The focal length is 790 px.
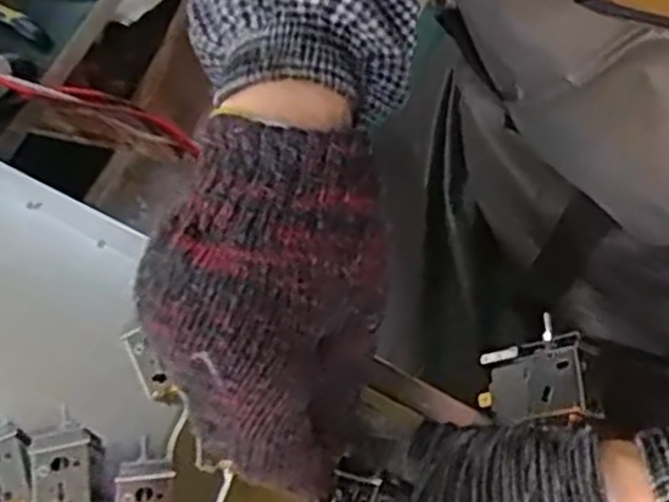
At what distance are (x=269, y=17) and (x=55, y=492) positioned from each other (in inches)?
8.87

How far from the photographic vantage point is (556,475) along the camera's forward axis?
0.970 feet

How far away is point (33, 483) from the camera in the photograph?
15.12 inches

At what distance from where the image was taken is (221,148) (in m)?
0.298

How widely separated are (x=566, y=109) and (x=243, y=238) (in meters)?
0.121

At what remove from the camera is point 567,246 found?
1.295ft

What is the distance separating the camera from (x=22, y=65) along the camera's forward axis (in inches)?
22.90

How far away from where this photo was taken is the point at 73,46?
0.604m

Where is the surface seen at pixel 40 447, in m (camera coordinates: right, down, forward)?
(-0.122, 0.083, 0.388)

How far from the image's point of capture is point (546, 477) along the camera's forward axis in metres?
0.297

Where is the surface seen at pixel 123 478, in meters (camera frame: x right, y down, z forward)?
(-0.086, 0.095, 0.377)

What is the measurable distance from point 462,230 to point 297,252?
26.8 centimetres

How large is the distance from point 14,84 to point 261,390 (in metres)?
0.391

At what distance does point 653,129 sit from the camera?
23.5 cm

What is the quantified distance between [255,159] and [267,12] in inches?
2.43

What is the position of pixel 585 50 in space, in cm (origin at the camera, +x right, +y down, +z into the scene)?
(7.8, -6.2, 23.2)

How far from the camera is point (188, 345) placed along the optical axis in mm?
288
